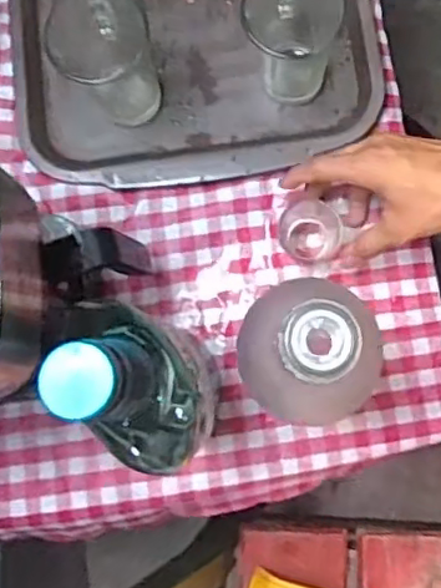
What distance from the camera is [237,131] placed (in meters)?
0.583

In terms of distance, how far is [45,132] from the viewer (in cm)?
58.0

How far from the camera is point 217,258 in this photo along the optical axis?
57.5 cm

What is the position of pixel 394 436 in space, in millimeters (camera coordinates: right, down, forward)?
(132, 105, 552)

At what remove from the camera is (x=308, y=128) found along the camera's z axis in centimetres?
57.3

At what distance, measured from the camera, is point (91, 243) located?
45.4 centimetres

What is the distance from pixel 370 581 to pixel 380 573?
0.042ft

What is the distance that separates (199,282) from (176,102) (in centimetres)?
15.3

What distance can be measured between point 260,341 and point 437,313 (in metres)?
0.250

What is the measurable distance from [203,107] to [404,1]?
0.859 meters

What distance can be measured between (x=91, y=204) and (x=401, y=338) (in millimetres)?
267

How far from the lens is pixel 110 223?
22.87 inches

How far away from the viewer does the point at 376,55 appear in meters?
0.578

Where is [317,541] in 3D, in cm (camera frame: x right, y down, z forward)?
(10.7, 26.3, 81.4)

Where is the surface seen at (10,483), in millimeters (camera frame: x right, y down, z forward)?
(-154, 137, 566)

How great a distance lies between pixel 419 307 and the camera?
0.560 meters

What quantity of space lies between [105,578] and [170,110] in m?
0.810

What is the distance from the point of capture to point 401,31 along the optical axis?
125.7 cm
